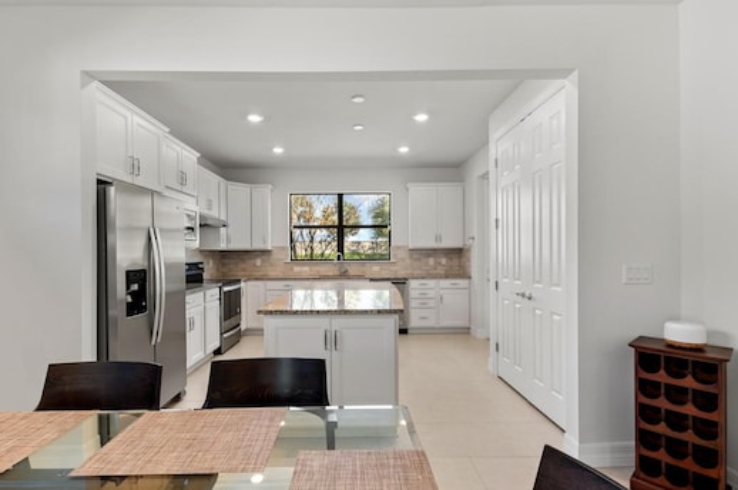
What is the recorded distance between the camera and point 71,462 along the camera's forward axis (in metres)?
1.01

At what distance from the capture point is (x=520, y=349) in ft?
11.9

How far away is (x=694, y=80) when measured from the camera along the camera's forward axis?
2408 mm

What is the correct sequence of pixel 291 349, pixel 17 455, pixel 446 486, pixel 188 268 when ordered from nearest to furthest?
1. pixel 17 455
2. pixel 446 486
3. pixel 291 349
4. pixel 188 268

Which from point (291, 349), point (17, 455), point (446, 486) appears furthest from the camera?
point (291, 349)

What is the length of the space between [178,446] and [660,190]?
2713 mm

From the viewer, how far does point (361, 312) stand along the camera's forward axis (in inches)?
107

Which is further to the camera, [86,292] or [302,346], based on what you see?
[302,346]

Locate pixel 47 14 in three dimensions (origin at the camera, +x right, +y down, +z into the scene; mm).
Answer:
(-1795, -1283, 2303)

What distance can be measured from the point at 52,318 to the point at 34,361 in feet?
0.85

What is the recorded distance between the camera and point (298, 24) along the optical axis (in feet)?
7.80

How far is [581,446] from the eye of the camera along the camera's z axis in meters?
2.49

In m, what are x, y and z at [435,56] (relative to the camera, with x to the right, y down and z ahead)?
(0.37, -1.07, 2.43)

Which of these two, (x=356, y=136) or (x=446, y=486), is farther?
(x=356, y=136)

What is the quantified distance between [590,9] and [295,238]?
5.22 meters

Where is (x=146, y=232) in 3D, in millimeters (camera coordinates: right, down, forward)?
(-1587, -85, 2955)

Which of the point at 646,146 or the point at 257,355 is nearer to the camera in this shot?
the point at 646,146

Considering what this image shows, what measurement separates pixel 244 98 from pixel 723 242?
3.53 m

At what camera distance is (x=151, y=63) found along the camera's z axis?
2336 millimetres

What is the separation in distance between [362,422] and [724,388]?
1.76m

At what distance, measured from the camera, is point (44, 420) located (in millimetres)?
1247

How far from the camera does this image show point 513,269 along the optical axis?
378 cm

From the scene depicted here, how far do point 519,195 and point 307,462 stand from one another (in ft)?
10.3
